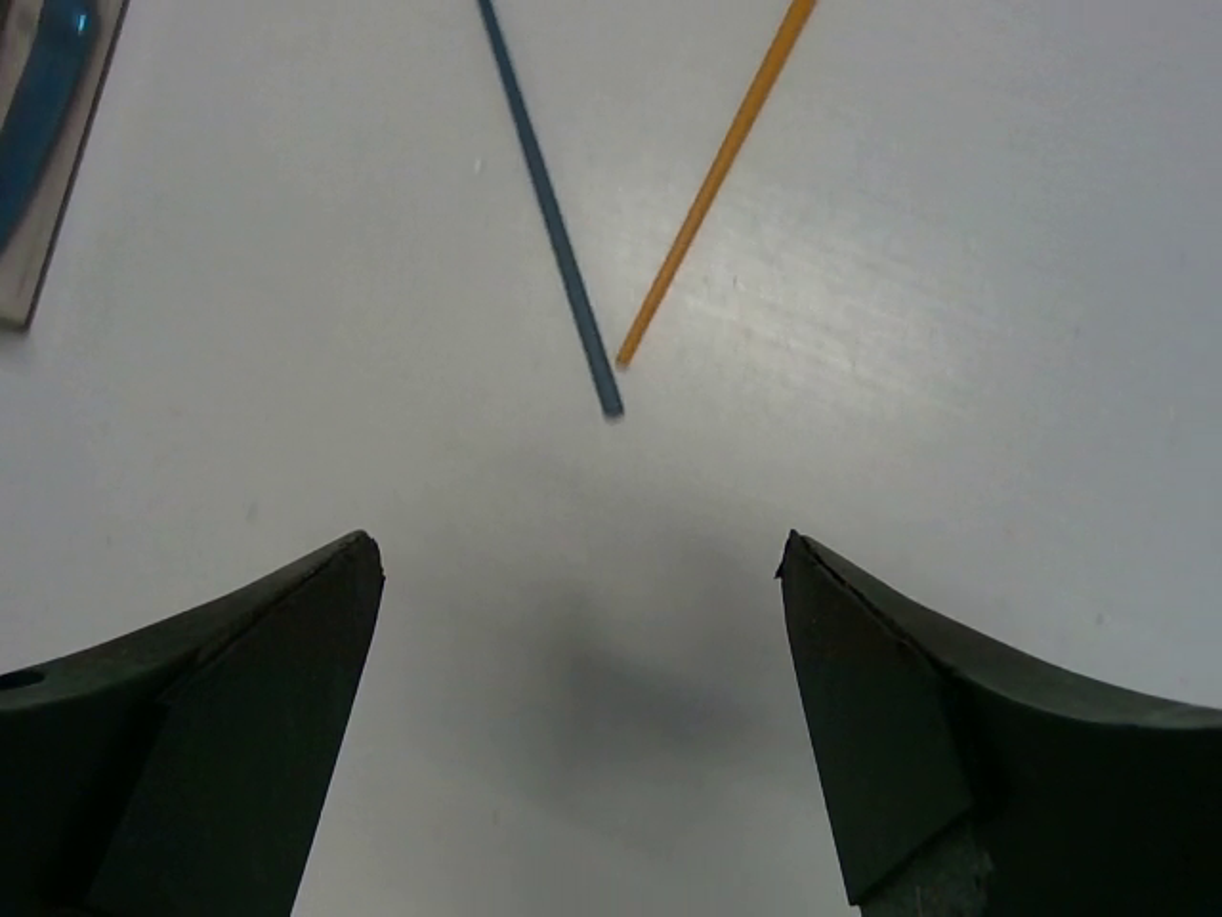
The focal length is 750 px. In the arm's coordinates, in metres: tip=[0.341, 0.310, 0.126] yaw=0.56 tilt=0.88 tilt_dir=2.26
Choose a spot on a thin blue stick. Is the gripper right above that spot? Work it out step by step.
Thin blue stick: pixel (579, 300)
Where the gripper would land: (643, 514)
Error right in the picture ≈ -0.023 m
Error up in the picture ≈ 0.072 m
Picture right, in the arm's axes = (cos(yaw), sin(yaw)) = (cos(0.56), sin(0.56)) = (0.847, 0.531)
Picture up, in the arm's axes = (-sin(yaw), cos(yaw)) = (-0.531, 0.847)
Move = error right * picture right + error up * picture up = -0.023 * (0.847, 0.531) + 0.072 * (-0.531, 0.847) = (-0.058, 0.049) m
New position = tip + move = (0.341, 0.310) + (-0.058, 0.049) = (0.283, 0.359) m
Distance to move = sqrt((-0.058)^2 + 0.049^2) = 0.076 m
Lined up (within 0.02 m)? 0.076 >= 0.02, so no
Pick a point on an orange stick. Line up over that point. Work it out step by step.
Orange stick: pixel (749, 119)
Where the gripper would land: (643, 514)
Error right in the picture ≈ 0.034 m
Error up in the picture ≈ 0.131 m
Picture right, in the arm's axes = (cos(yaw), sin(yaw)) = (cos(0.56), sin(0.56)) = (0.847, 0.531)
Picture up, in the arm's axes = (-sin(yaw), cos(yaw)) = (-0.531, 0.847)
Move = error right * picture right + error up * picture up = 0.034 * (0.847, 0.531) + 0.131 * (-0.531, 0.847) = (-0.041, 0.129) m
New position = tip + move = (0.341, 0.310) + (-0.041, 0.129) = (0.300, 0.439) m
Distance to move = sqrt((-0.041)^2 + 0.129^2) = 0.135 m
Lined up already (within 0.02 m)? 0.135 >= 0.02, so no
